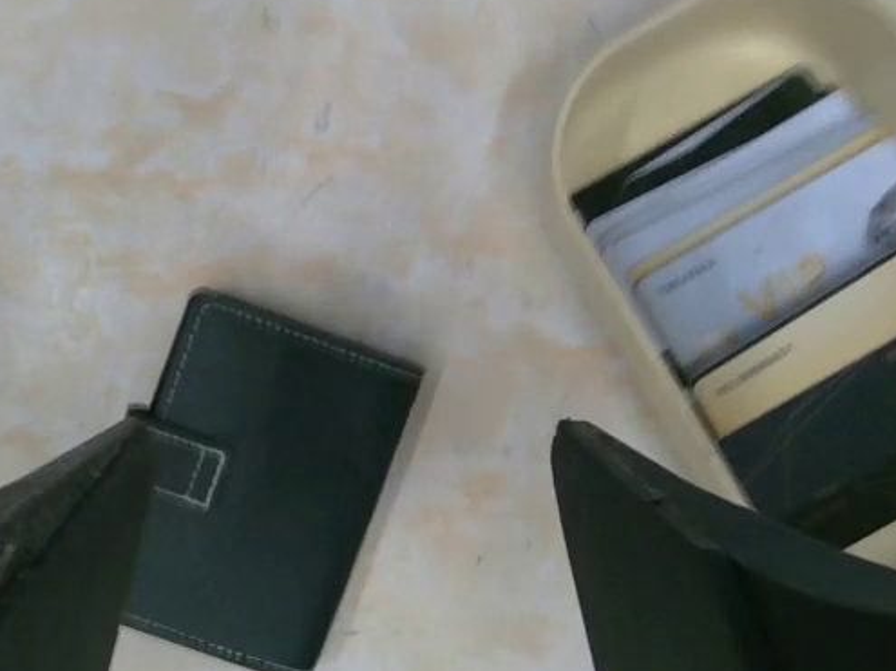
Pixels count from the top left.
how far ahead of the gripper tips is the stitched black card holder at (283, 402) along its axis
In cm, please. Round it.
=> 6 cm
